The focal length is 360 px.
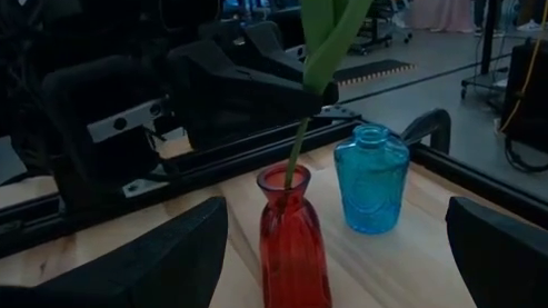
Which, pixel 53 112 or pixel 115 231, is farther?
pixel 115 231

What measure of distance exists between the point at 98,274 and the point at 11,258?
1.309ft

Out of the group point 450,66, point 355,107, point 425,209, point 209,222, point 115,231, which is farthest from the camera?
point 450,66

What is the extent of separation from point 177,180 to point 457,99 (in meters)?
2.790

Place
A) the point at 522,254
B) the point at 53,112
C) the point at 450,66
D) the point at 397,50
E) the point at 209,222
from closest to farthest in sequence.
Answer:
the point at 522,254, the point at 209,222, the point at 53,112, the point at 450,66, the point at 397,50

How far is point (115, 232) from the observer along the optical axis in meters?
0.396

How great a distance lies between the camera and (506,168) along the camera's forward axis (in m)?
1.812

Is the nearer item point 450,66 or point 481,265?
point 481,265

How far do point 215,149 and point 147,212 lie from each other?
0.429 feet

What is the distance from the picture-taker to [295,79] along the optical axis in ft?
0.635

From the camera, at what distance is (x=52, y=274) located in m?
0.353

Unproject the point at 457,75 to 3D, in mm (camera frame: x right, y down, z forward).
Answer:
(1744, -751, 3272)

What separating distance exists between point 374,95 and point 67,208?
290.1 centimetres

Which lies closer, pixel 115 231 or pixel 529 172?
pixel 115 231

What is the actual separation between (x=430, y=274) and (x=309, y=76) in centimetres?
20.7

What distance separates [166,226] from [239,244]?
276 mm

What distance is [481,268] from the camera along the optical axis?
0.279 feet

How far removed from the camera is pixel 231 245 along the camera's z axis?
353 millimetres

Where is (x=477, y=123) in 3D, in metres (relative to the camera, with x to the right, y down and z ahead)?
(1.364, -0.201, 2.299)

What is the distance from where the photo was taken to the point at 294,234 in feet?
0.831

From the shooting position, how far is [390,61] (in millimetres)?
3905

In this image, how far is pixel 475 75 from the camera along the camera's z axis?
306.6 centimetres

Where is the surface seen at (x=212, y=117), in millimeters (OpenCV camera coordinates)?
(-33, -20, 202)
